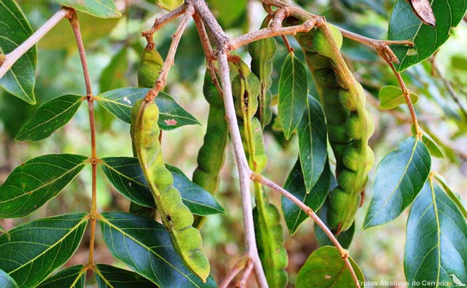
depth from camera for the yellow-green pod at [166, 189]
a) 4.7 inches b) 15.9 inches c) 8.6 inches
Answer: b) 15.9 inches
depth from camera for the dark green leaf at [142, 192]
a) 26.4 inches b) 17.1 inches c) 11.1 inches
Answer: b) 17.1 inches
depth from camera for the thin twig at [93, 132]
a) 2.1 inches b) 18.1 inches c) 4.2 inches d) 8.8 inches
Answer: b) 18.1 inches
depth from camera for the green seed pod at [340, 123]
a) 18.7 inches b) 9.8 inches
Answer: a) 18.7 inches
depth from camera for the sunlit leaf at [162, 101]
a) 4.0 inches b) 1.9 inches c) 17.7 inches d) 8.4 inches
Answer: c) 17.7 inches
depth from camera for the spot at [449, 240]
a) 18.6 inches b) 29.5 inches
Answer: a) 18.6 inches
